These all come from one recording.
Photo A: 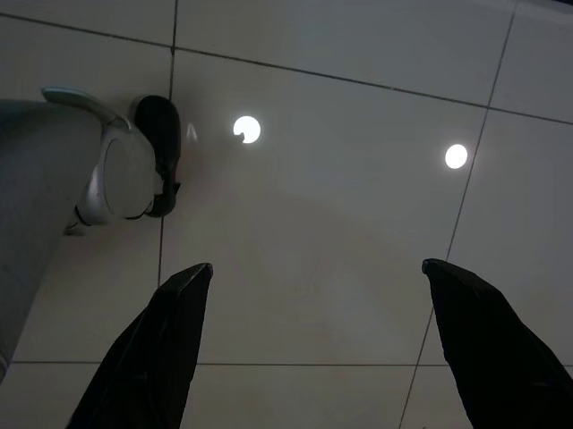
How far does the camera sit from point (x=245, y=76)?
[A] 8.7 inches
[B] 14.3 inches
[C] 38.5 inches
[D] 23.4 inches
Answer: [D]
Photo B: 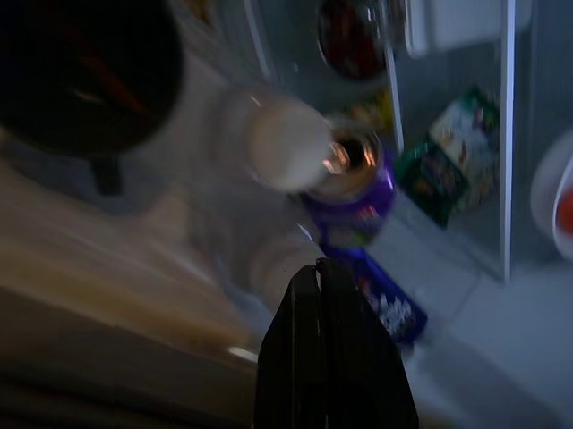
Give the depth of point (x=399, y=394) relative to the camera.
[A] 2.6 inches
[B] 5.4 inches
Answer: [A]
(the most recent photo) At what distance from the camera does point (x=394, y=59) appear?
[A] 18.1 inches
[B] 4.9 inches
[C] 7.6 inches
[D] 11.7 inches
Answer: [A]
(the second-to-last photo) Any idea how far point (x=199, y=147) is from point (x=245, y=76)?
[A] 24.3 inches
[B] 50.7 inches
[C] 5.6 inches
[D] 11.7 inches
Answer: [C]
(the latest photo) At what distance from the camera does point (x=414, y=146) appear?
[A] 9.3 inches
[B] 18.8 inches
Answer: [B]
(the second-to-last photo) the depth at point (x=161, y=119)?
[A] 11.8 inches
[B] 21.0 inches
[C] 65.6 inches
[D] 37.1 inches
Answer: [B]
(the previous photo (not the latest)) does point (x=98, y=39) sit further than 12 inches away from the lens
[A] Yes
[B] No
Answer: [A]
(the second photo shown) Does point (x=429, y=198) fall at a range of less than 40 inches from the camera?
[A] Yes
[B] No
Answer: [A]
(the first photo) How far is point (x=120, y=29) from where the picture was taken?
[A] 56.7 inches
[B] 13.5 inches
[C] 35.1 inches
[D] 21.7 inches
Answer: [D]
